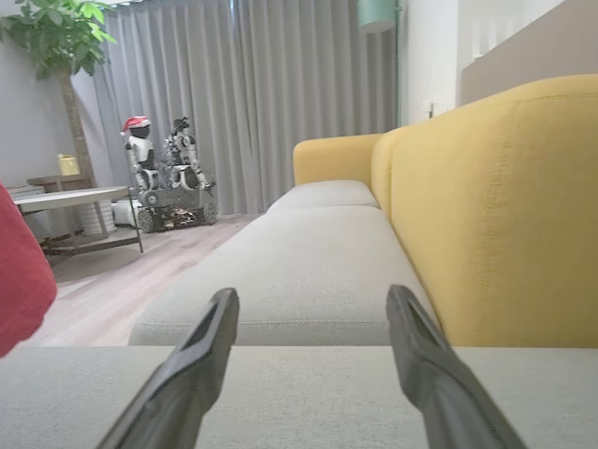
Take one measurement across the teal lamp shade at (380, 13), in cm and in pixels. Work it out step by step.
Real span ≈ 29.8 cm
Endpoints: (357, 13), (397, 13)
Span in pixels = 397 − 357 = 40 px
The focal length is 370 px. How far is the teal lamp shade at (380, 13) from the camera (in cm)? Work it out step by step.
Depth = focal length × real span ÷ span in pixels = 370 × 29.8 ÷ 40 = 275.6 cm
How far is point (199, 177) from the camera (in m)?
3.371
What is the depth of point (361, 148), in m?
2.696
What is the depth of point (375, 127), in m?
3.491
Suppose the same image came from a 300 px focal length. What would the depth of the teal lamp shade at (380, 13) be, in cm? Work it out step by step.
Depth = focal length × real span ÷ span in pixels = 300 × 29.8 ÷ 40 = 223.5 cm
